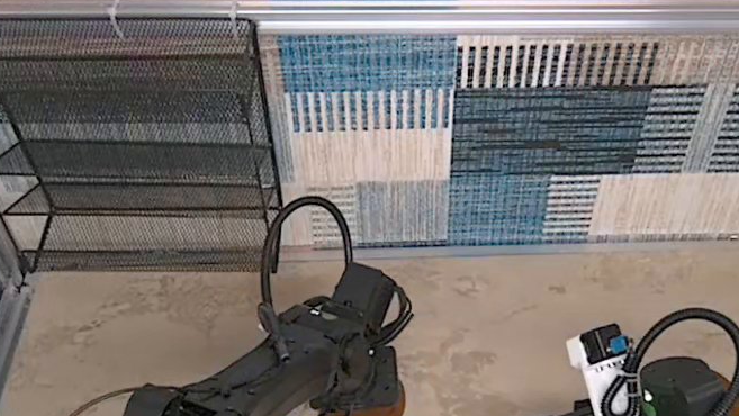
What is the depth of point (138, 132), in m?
1.106
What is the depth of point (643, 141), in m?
1.141
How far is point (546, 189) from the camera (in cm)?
119.1
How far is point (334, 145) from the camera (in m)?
1.129
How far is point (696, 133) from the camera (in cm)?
112.5
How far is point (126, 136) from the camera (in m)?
1.106
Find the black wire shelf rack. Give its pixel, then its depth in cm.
(97, 145), 112.1 cm
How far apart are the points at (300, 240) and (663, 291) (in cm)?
51.9
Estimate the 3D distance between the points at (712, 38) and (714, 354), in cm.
39.3
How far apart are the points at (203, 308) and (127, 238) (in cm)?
17.4
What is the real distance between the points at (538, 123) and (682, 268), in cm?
30.4
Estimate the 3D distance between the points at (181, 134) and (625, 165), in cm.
59.7
